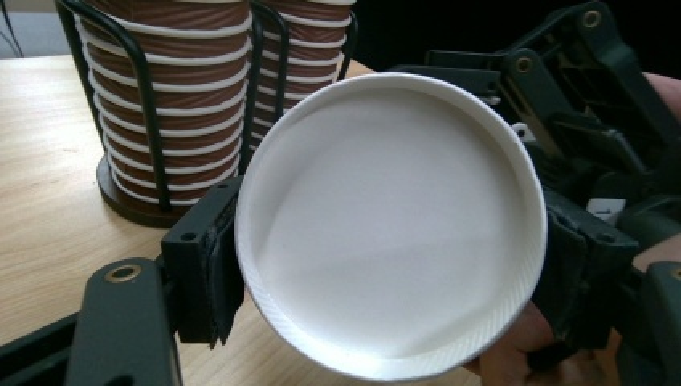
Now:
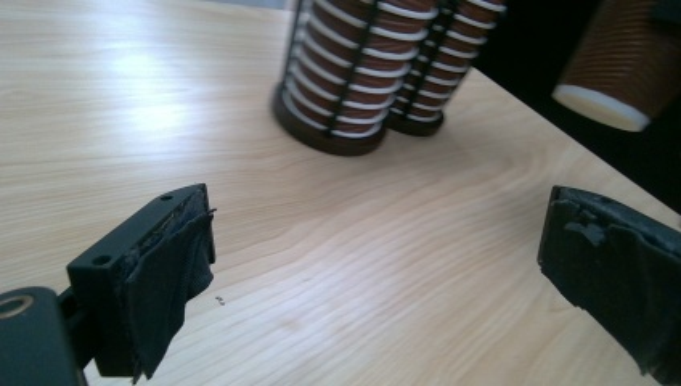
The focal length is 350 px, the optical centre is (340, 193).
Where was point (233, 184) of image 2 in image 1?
[18, 314]
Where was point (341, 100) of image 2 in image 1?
[161, 169]
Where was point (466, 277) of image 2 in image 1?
hidden
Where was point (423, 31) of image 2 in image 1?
[235, 71]
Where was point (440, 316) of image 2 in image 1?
out of view
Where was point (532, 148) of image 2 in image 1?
hidden
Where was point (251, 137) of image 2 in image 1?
[62, 234]
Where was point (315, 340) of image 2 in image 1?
out of view
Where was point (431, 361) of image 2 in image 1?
out of view
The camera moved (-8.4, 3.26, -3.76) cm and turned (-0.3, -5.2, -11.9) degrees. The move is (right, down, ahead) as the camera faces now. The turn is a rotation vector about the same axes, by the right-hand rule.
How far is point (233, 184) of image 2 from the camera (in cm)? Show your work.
Same point in image 1: (18, 314)
Lens distortion: small
Without the rotation = (18, 314) rotated by (0.3, 5.2, 11.9) degrees = (57, 242)
Parallax in x = 57 - 233 = -176 px
Pixels from centre = 57 - 340 = -283 px
Depth = (focal length * move right - pixels from centre * move ahead) / parallax = (350 * (-8.4) - (-283) * (-3.76)) / (-176) = (-2940 - 1064.08) / (-176) = -4004.08 / (-176) = 22.8 cm
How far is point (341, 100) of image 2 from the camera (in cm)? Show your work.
Same point in image 1: (161, 169)
Lens distortion: small
Without the rotation = (161, 169) rotated by (0.3, 5.2, 11.9) degrees = (208, 136)
Parallax in x = 208 - 341 = -133 px
Pixels from centre = 208 - 340 = -132 px
Depth = (focal length * move right - pixels from centre * move ahead) / parallax = (350 * (-8.4) - (-132) * (-3.76)) / (-133) = (-2940 - 496.32) / (-133) = -3436.32 / (-133) = 25.8 cm
